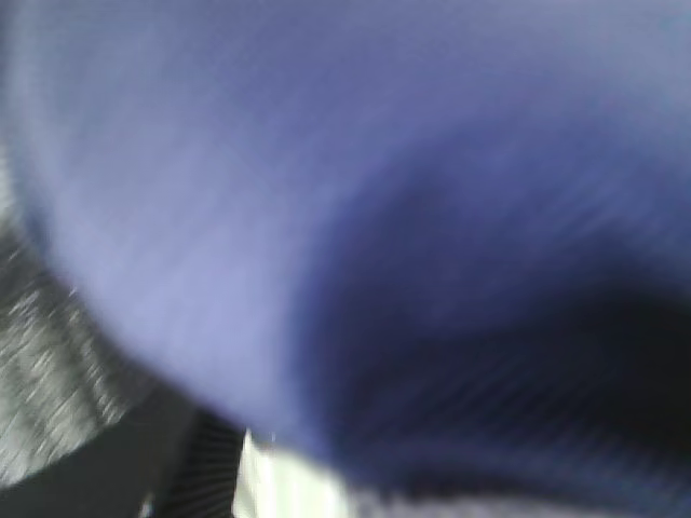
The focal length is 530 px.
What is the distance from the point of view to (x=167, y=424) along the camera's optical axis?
2.99 inches

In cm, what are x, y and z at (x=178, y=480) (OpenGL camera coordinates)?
(-2.0, -2.8, -6.3)

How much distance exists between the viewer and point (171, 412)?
0.08 metres

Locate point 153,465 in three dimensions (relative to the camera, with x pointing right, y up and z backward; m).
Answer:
(-0.024, -0.028, -0.066)

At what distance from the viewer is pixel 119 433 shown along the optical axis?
0.07 metres

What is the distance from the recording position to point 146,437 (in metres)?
0.07

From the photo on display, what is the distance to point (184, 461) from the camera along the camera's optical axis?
0.07 meters

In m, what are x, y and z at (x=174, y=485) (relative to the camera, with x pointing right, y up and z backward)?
(-0.020, -0.028, -0.062)

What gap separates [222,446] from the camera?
8.1cm

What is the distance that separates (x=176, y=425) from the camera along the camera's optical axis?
76mm

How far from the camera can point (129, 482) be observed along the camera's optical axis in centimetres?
6.2

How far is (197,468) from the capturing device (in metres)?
0.07
